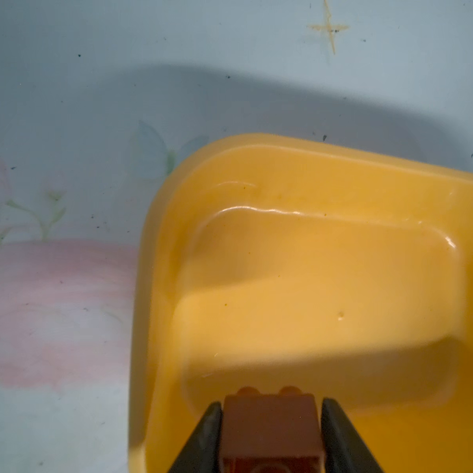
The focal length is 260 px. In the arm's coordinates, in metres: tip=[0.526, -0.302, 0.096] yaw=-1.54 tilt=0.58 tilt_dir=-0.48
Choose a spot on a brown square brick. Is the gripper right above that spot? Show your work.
Brown square brick: at (271, 434)
Spot straight below the gripper: (273, 403)
Error right in the image ≈ -0.006 m
Error up in the image ≈ 0.000 m
Image right, in the arm's axes = (cos(yaw), sin(yaw)) = (cos(-1.54), sin(-1.54)) = (0.031, -1.000)
Image up, in the arm's axes = (-sin(yaw), cos(yaw)) = (1.000, 0.031)
Move = error right × image right + error up × image up = -0.006 × (0.031, -1.000) + 0.000 × (1.000, 0.031) = (0.000, 0.006) m
Goal = tip + move = (0.526, -0.302) + (0.000, 0.006) = (0.526, -0.296) m
Length of the move = √(0.000² + 0.006²) = 0.006 m
Lined up (within 0.02 m)? 0.006 < 0.02, so yes
